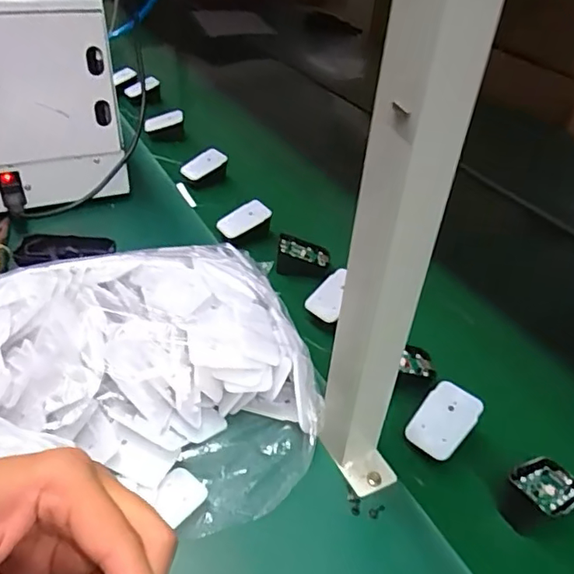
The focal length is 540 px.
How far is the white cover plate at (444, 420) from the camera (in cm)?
47.6
